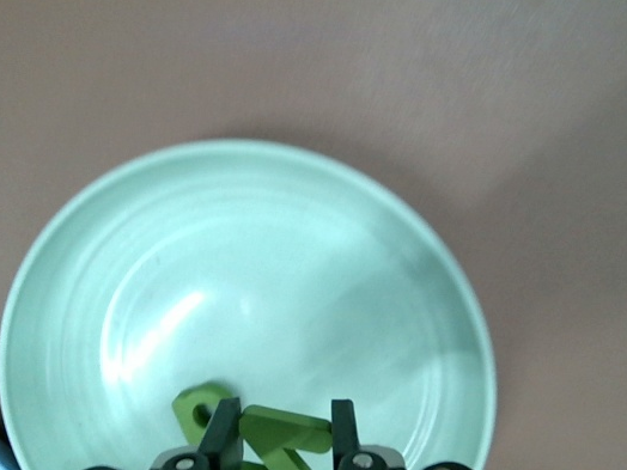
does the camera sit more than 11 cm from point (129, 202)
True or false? True.
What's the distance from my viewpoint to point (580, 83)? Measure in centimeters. 18.2
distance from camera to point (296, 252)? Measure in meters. 0.192
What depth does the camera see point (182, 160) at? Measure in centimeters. 17.2
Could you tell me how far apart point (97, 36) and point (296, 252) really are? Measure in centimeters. 12.3
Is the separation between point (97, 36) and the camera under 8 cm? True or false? False.
